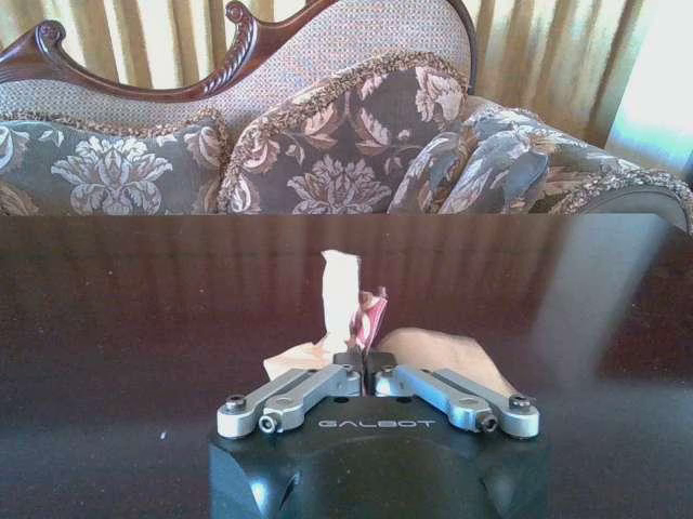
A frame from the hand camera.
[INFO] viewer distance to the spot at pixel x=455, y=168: 95.7 centimetres
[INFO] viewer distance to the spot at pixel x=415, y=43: 134.0 centimetres
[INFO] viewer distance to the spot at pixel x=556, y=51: 201.8 centimetres
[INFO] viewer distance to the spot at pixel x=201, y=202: 129.2 centimetres
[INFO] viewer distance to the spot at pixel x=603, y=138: 219.3 centimetres
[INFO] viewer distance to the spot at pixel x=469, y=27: 140.3 centimetres
